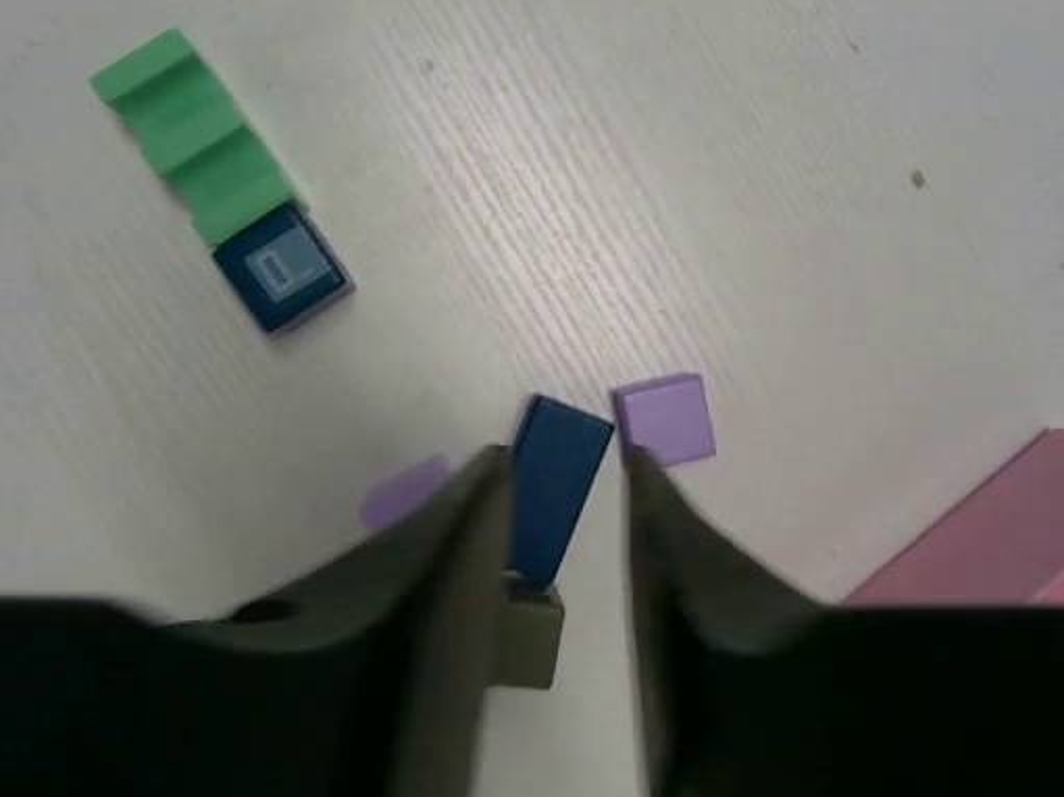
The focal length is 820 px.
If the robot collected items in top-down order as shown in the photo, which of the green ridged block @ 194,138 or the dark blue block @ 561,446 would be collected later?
the dark blue block

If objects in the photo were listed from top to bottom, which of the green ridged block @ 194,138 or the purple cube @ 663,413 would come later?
the purple cube

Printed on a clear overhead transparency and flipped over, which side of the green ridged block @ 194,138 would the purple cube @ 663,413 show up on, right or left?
left

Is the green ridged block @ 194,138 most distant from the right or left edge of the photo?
right

